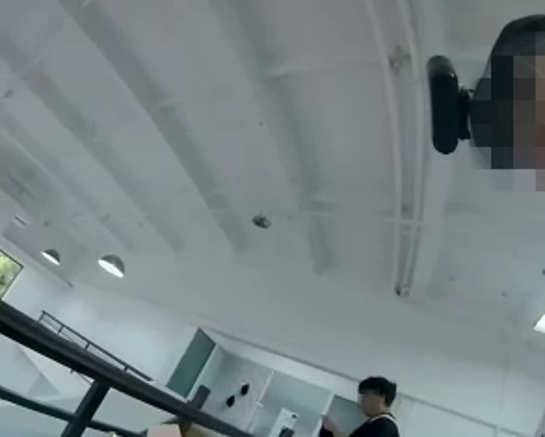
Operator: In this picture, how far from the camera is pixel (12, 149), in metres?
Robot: Its depth is about 4.134 m.
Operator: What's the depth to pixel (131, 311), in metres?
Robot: Approximately 5.204 m.
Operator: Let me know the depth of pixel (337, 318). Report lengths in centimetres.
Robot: Pixel (337, 318) sits about 400.9 cm away.
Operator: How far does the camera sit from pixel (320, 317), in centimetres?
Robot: That's 410.3 cm.
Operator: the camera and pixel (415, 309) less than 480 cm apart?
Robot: Yes
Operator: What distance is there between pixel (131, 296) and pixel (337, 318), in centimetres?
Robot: I'd say 424.6 cm.
